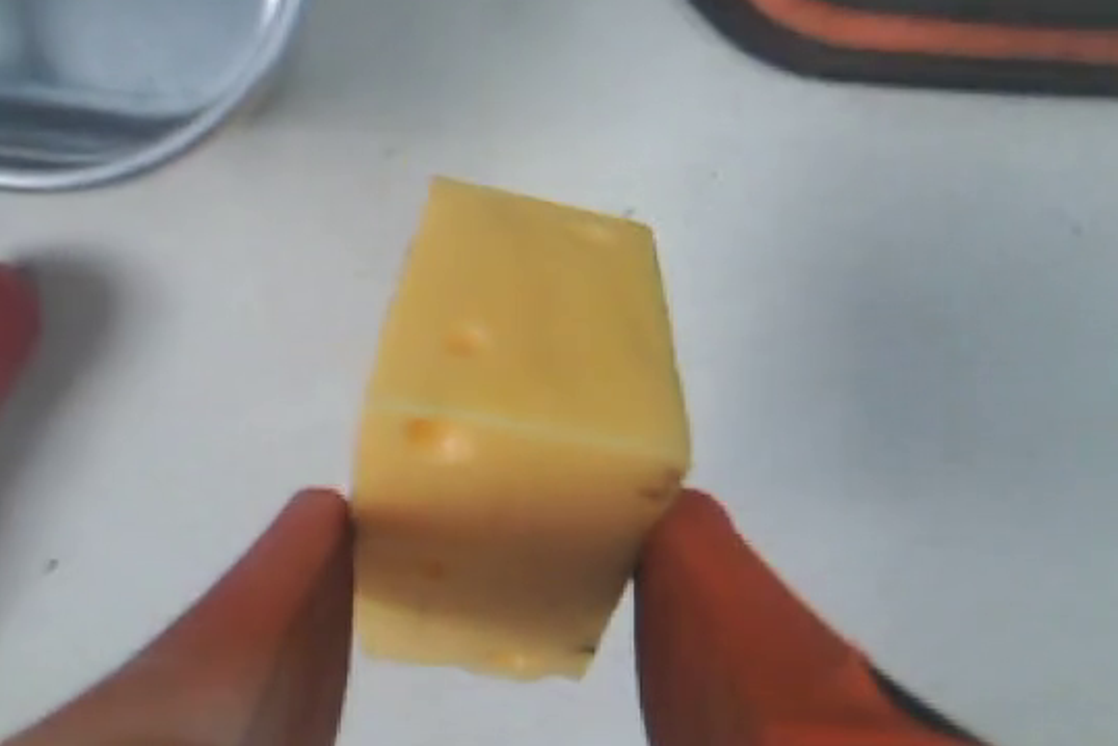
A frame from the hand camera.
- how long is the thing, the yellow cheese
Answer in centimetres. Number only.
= 6.0
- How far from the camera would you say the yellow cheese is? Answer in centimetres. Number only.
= 10.3
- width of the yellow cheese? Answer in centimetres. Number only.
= 3.3
